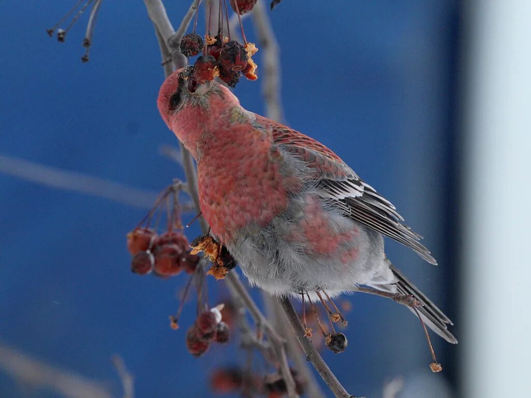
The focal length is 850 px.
Operator: Which is the more faraway one, the spot at pixel (40,40) or the spot at pixel (237,189)?
Robot: The spot at pixel (40,40)
Operator: Guess how far the pink bird located at (289,201) is from the lens.
Robot: About 43.3cm
Operator: I'd like the distance from the camera to the spot at pixel (237,51).
Robot: About 36.5cm
Operator: how far is it the spot at pixel (364,239) to the pink bird located at (289,201)
Robot: About 5.8cm
Operator: Say the depth of the spot at pixel (364,239).
Robot: About 46.7cm
Operator: What is the distance between the spot at pixel (237,51) and the spot at pixel (237,189), measured point to point?
Robot: About 8.3cm
